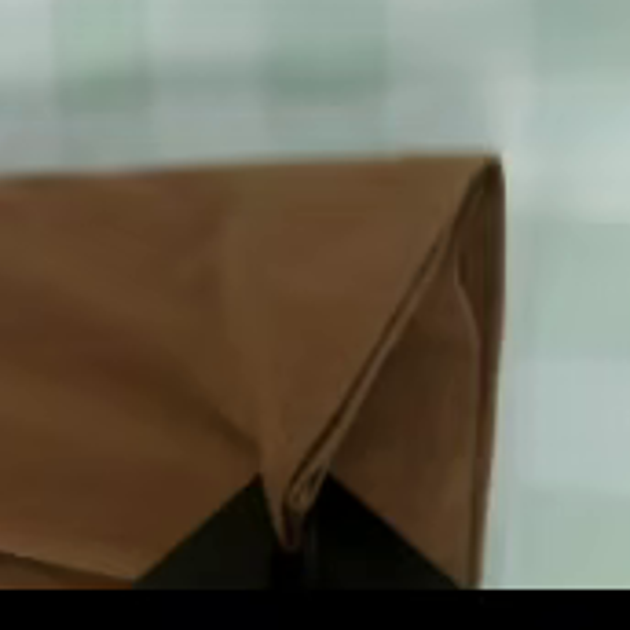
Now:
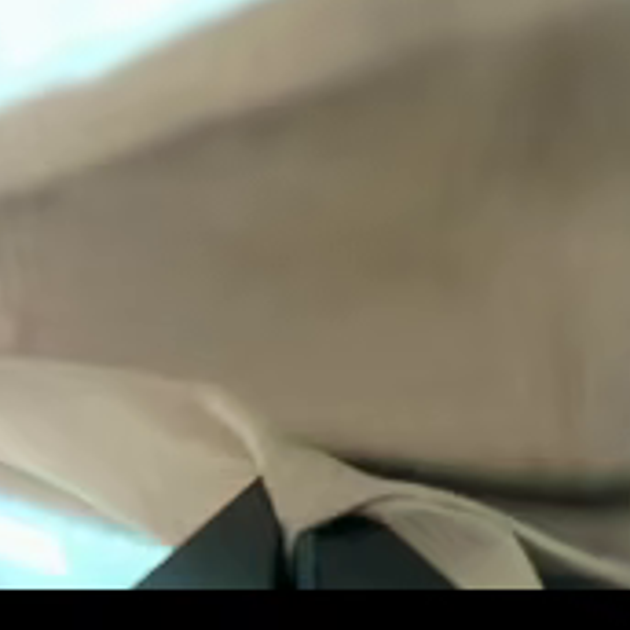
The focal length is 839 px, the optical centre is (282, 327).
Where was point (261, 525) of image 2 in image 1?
on the gripper
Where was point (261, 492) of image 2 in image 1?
on the gripper
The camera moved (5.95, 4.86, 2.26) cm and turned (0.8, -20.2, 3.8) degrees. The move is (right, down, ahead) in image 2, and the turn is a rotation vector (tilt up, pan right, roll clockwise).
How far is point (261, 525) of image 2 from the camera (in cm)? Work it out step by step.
In image 1: it moves with the camera, so can't triangulate
Estimated depth ≈ 15.6 cm
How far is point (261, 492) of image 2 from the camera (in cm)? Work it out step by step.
In image 1: it moves with the camera, so can't triangulate
Estimated depth ≈ 17.4 cm
